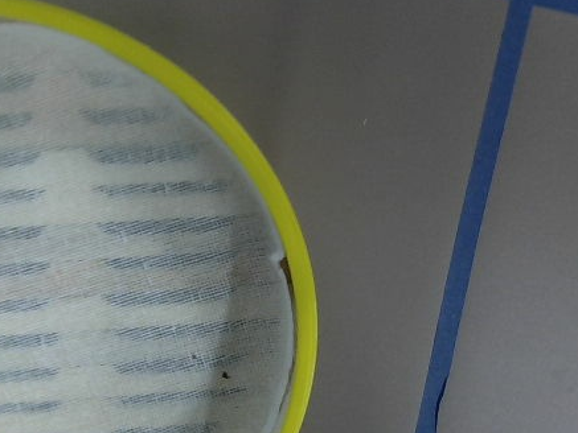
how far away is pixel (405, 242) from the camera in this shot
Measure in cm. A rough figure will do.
27
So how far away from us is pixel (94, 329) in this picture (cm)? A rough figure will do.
24
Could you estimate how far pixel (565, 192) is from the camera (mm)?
268
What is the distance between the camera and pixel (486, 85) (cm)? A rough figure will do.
26
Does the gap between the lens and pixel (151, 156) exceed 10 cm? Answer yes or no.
Yes
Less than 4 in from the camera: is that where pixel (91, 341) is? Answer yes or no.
No
